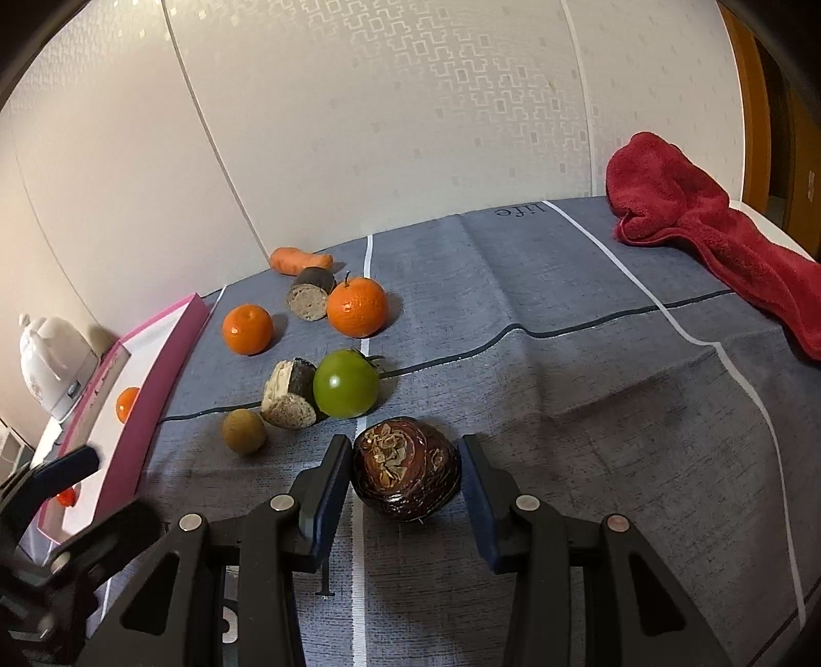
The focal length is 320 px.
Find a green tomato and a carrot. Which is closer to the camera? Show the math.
Green tomato: pixel (346, 380), depth ≈ 14.3 cm
Carrot: pixel (289, 260), depth ≈ 29.3 cm
Depths: 14.3 < 29.3
Answer: green tomato
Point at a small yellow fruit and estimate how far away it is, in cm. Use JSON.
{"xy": [243, 429], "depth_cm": 14.8}
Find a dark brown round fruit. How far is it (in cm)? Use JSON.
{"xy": [406, 466], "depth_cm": 10.6}
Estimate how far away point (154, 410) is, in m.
0.202
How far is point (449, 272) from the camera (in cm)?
22.9
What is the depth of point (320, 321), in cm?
23.3
